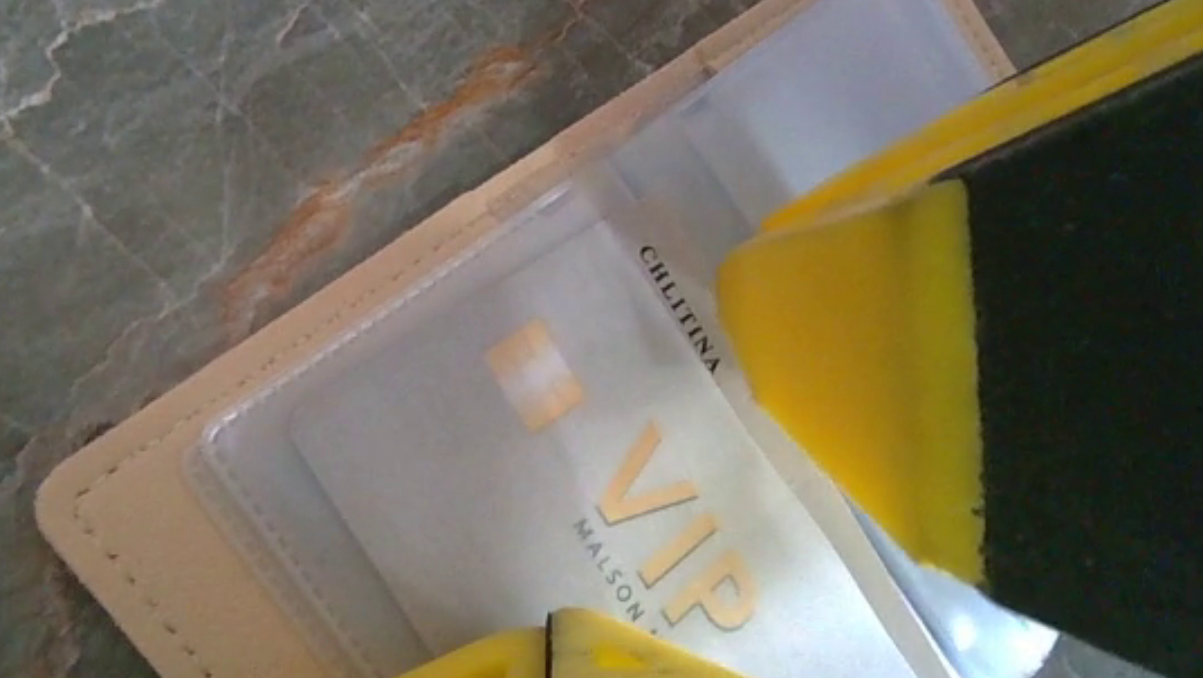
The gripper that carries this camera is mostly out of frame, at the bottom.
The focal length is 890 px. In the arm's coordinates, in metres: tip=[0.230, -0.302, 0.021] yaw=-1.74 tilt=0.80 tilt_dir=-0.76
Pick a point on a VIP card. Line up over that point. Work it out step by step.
VIP card: pixel (586, 472)
Going straight down, the gripper lands at: (516, 649)
Gap right in the image ≈ 0.006 m
Gap up in the image ≈ 0.020 m
Image right, in the arm's axes = (cos(yaw), sin(yaw)) = (cos(-1.74), sin(-1.74)) = (-0.168, -0.986)
Image up, in the arm's axes = (-sin(yaw), cos(yaw)) = (0.986, -0.168)
Move = gap right × image right + gap up × image up = 0.006 × (-0.168, -0.986) + 0.020 × (0.986, -0.168) = (0.019, -0.009) m
Target = tip + move = (0.230, -0.302) + (0.019, -0.009) = (0.249, -0.311) m
Length of the move = √(0.019² + (-0.009)²) = 0.021 m
Lined up to begin with (within 0.02 m)? 0.021 ≥ 0.02, so no
